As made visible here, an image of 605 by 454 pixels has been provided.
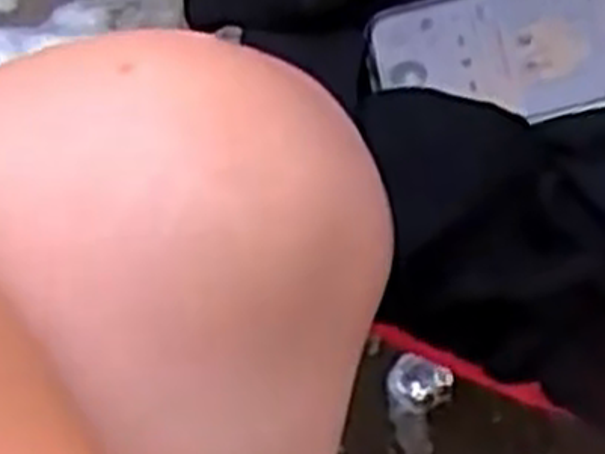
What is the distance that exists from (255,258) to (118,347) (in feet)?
0.137

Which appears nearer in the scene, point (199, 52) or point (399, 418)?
point (199, 52)

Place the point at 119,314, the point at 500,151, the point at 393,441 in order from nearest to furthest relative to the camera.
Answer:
the point at 119,314 → the point at 500,151 → the point at 393,441

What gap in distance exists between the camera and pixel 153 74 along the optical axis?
314 millimetres

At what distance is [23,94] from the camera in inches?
12.56

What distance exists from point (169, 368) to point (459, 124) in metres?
0.195

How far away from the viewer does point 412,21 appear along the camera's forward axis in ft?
1.736

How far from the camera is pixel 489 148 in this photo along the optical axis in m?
0.450

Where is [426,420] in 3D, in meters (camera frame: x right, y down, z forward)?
(0.079, 0.124, 0.761)

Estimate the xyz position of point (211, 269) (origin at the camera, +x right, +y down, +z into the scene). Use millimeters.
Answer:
(-23, 11, 297)

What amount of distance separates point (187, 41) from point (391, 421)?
46.9 cm

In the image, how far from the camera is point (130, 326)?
0.297 meters

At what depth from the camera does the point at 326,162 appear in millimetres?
324

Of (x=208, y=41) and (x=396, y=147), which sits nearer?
(x=208, y=41)

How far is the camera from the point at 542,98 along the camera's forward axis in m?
0.498

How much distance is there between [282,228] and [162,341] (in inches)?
1.68

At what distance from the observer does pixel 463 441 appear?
76.0cm

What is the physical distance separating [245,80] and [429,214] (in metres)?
0.150

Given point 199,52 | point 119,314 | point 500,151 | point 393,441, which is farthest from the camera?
point 393,441

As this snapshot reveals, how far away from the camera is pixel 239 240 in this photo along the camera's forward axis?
298mm

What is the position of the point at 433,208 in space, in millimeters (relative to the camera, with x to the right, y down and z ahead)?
(51, -7, 453)

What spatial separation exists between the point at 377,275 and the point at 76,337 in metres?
0.102

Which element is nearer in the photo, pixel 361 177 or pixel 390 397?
pixel 361 177
